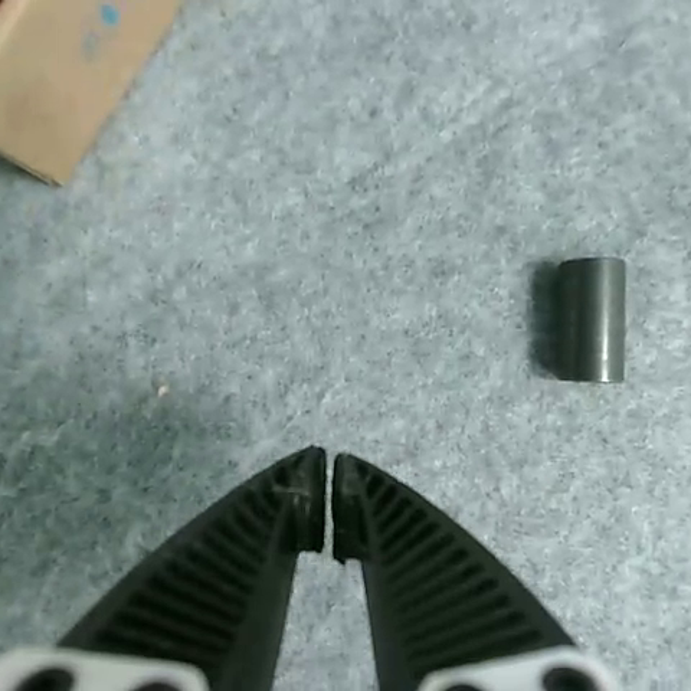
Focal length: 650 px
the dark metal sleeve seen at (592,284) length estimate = 3.3cm.
